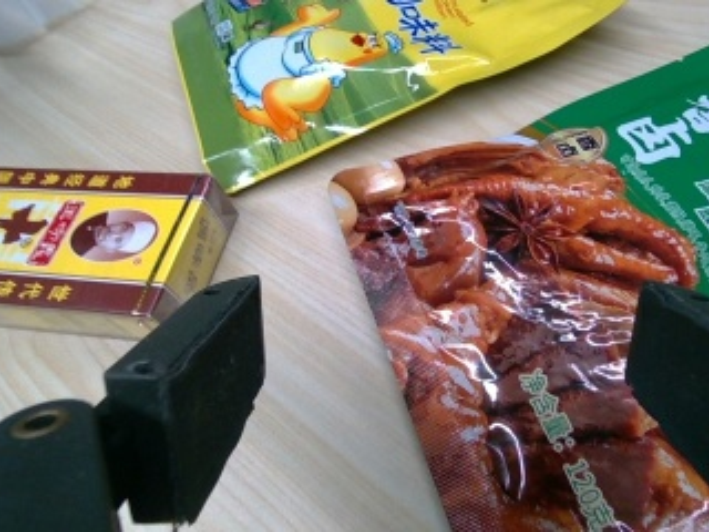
What's the distance from my viewpoint to the spot at (255, 52) (inches)? Roughly is fine. Answer in a sentence. The z-distance from the camera to the spot at (255, 52) is 9 in.
I'd like the distance from the camera to the meat packet @ (528, 366). (Unit: inches) Roughly is fine. Answer in a sentence. The z-distance from the camera to the meat packet @ (528, 366) is 5 in.
Find the distance between the spot at (681, 74) and the camera. (Unit: inches) Roughly is fine. Tell me briefly. The depth at the spot at (681, 74) is 7 in.
Let me check the distance from the meat packet @ (528, 366) to the spot at (539, 477). (Unit: inches) Roughly is fine. Answer in a sentence. Measured in 3D, the distance from the meat packet @ (528, 366) to the spot at (539, 477) is 1 in.
Could you estimate how far the spot at (481, 147) is from the camera (inches)? Roughly is fine. Answer in a sentence. The camera sees the spot at (481, 147) at a depth of 7 in.
